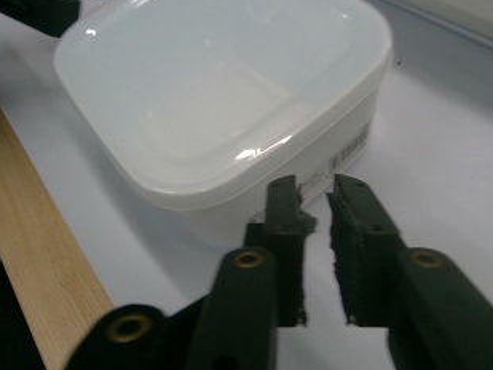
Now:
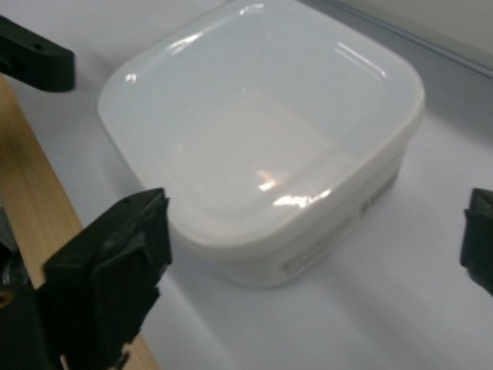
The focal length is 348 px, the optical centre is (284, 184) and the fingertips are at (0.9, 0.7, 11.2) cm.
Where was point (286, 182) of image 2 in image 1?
[245, 131]
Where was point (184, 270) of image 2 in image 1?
[150, 227]
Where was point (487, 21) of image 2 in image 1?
out of view
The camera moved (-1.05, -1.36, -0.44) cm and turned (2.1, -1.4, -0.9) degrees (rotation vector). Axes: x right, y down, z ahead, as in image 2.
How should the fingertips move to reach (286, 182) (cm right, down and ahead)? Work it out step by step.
In image 1: (245, 131)
Lens distortion: small
With the camera's turn undone = (245, 131) rotated by (-2.1, 1.4, 0.9) degrees = (254, 144)
Parallax in y = 144 − 182 = -38 px
Pixels from centre = 144 − 184 = -40 px
Depth = (focal length × move down − pixels from centre × move ahead) ÷ parallax = (348 × (-1.36) − (-40) × (-0.44)) ÷ (-38) = (-473.28 − 17.6) ÷ (-38) = -490.88 ÷ (-38) = 12.9 cm
Right of the camera = (x − centre x) × depth ÷ focal length = (286 − 284) × 12.9 ÷ 348 = 0.1 cm
Down from the camera = (y − centre y) × depth ÷ focal length = (182 − 184) × 12.9 ÷ 348 = -0.1 cm
From the fingertips = (right, down, depth) − fingertips = (0.1, -0.1, 12.9) − (0.9, 0.7, 11.2) = (-0.8, -0.8, 1.7) cm
Would the fingertips close on that exact spot? no
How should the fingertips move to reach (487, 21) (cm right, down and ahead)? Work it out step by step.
In image 1: out of view, so can't triangulate
Depth ≈ 21.7 cm
Right of the camera ≈ 12.8 cm
Down from the camera ≈ -10.3 cm
From the fingertips = (right, down, depth) − fingertips = (12.8, -10.3, 21.7) − (0.9, 0.7, 11.2) = (11.9, -11.0, 10.5) cm
Would the fingertips close on that exact spot? no
